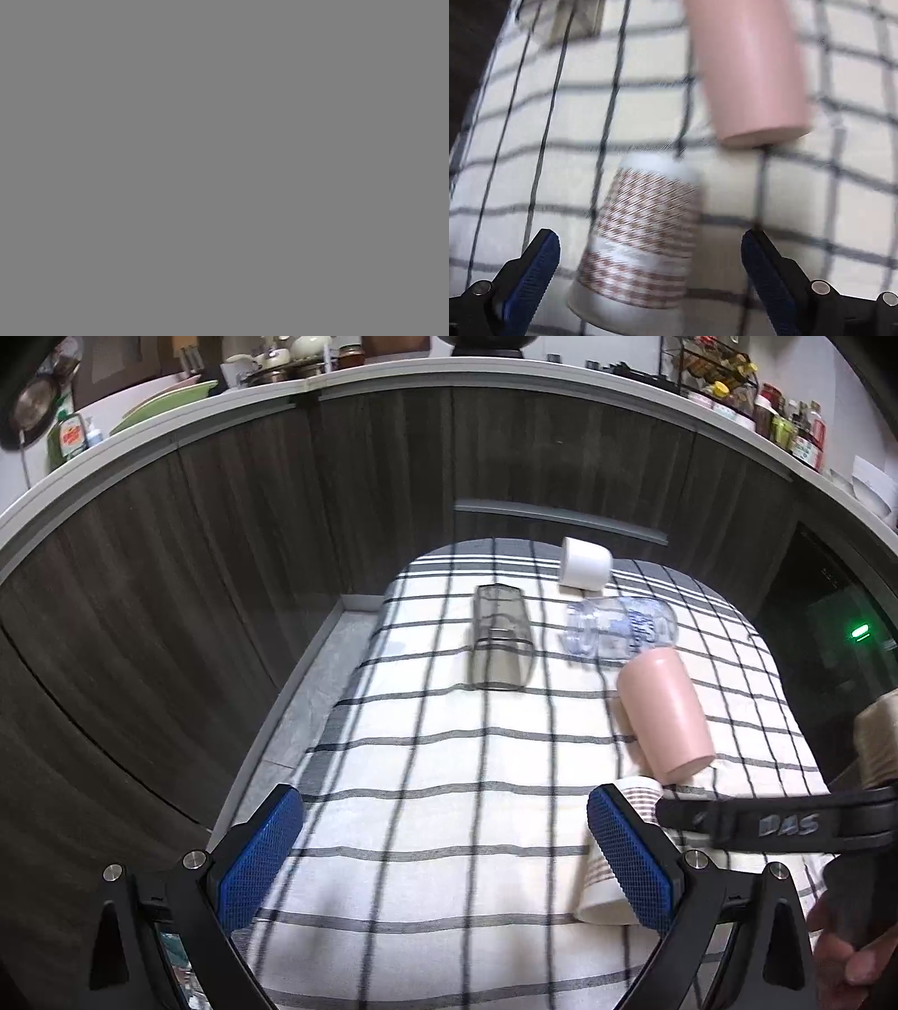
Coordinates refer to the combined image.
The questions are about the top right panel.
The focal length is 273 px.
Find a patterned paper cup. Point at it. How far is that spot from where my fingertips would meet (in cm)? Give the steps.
Where the fingertips would meet: pixel (652, 235), depth ≈ 12.9 cm
Patterned paper cup: pixel (641, 245), depth ≈ 13.7 cm
Forward = object depth - fingertip depth = 13.7 - 12.9 = 0.8 cm
Right of the fingertips ≈ -0.6 cm
Down from the fingertips ≈ 0.7 cm
Total distance = √(forward² + right² + down²) = √(0.8² + (-0.6)² + 0.7²) = 1.2 cm
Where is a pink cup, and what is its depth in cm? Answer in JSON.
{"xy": [748, 50], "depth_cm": 12.9}
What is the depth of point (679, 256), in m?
0.143
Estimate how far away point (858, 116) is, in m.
0.156
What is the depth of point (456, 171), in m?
0.255
